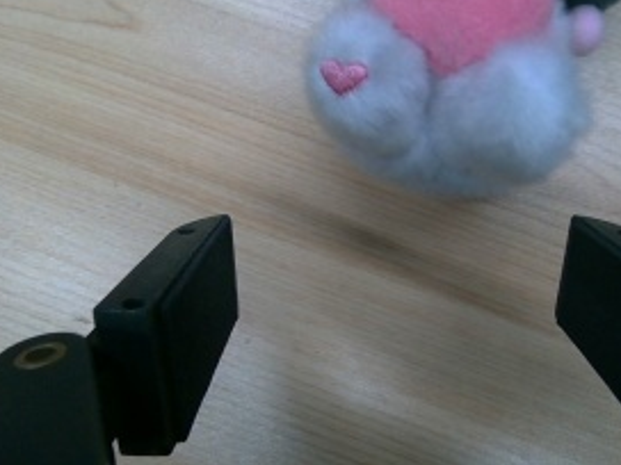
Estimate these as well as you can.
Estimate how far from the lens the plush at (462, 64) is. 8.3 cm.
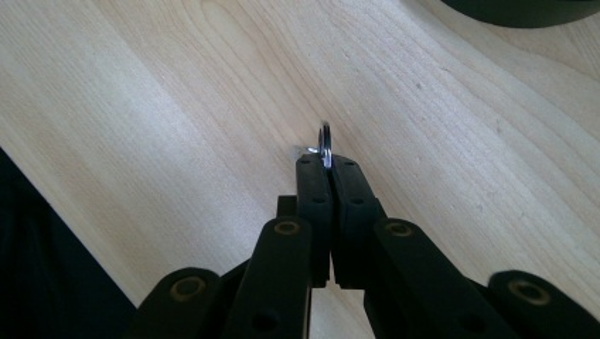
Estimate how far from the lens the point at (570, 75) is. 15.6 cm.
